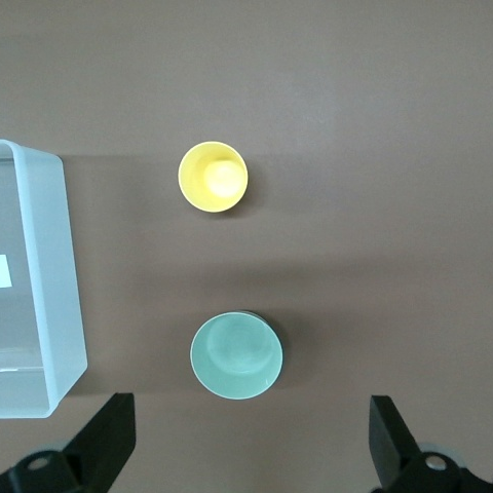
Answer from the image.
**Could you tell me the width of the yellow cup, in millimetres? No need to be exact. Reply in plain English.**
The breadth of the yellow cup is about 85 mm.

**Does a 60 mm opening suffice to grasp the bowl at pixel (236, 354) across its width?**
no

**Along the viewing direction, how far away is the bowl at pixel (236, 354), in millimetres? No need to be exact. Reply in plain English.**
From the viewpoint of this photo, the bowl at pixel (236, 354) is 571 mm away.

